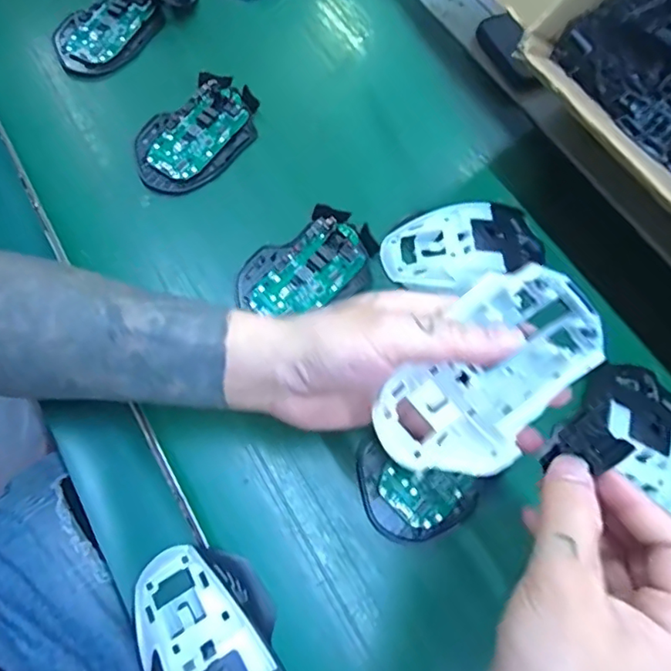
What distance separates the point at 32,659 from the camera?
1.281 feet

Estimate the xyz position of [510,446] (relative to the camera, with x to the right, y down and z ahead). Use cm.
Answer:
(8.0, 5.1, 27.7)

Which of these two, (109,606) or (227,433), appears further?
(109,606)

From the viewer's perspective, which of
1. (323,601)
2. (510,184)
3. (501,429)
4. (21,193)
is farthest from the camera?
(510,184)

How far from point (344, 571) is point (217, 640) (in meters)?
0.085

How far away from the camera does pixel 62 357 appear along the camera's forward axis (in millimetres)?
274

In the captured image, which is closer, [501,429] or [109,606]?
[501,429]

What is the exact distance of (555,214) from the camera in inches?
22.99

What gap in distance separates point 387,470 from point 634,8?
32.6cm

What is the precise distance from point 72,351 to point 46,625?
27.1 centimetres

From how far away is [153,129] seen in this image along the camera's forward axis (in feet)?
1.358

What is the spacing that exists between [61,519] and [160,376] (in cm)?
25.1

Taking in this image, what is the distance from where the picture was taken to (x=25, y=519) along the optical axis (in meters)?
0.450

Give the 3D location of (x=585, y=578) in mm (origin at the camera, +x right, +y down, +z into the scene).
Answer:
(93, 92, 236)

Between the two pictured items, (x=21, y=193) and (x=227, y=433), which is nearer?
(x=227, y=433)

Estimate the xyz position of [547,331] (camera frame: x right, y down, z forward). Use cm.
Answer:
(10.4, -0.4, 29.2)

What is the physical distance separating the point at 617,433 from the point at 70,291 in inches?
13.15

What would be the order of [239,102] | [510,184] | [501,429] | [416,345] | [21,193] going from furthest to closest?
1. [510,184]
2. [239,102]
3. [21,193]
4. [501,429]
5. [416,345]

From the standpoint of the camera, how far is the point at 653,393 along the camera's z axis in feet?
1.289

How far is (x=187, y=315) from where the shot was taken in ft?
0.922

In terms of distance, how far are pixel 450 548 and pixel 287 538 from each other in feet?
0.321

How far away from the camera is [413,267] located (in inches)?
15.74

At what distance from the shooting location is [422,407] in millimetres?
286
